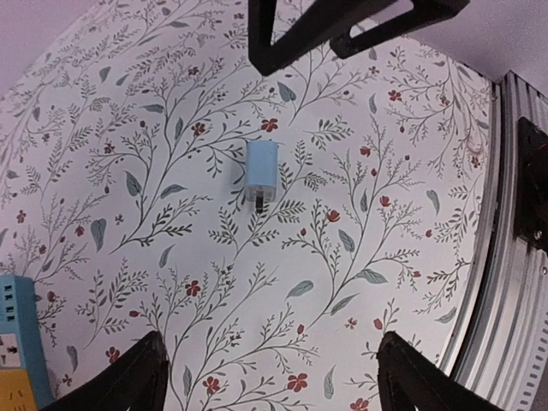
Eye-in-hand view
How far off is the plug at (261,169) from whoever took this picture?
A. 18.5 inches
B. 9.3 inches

B

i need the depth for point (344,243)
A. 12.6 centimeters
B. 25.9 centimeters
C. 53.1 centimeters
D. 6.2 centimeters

B

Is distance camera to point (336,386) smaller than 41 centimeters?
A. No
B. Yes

B

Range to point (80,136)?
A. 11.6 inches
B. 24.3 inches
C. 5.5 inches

A

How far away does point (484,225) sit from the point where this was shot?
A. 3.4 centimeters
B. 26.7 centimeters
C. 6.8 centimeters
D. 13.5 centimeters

B

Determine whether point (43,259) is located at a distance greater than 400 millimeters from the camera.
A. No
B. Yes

A

